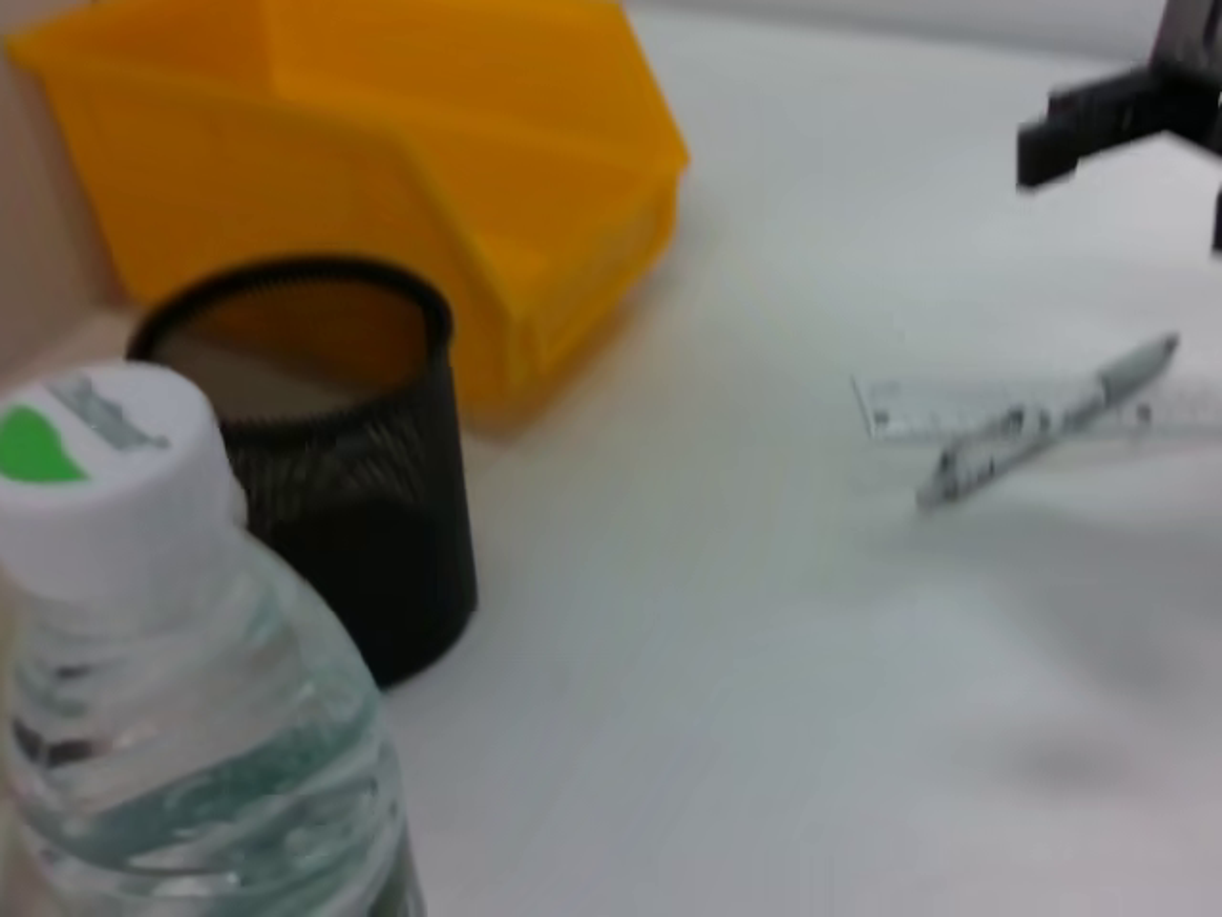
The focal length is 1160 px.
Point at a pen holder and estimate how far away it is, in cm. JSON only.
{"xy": [365, 497], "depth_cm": 29.6}
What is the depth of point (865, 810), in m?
0.305
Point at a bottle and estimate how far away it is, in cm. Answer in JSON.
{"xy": [172, 726], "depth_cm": 17.6}
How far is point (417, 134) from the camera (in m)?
0.518
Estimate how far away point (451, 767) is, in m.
0.318
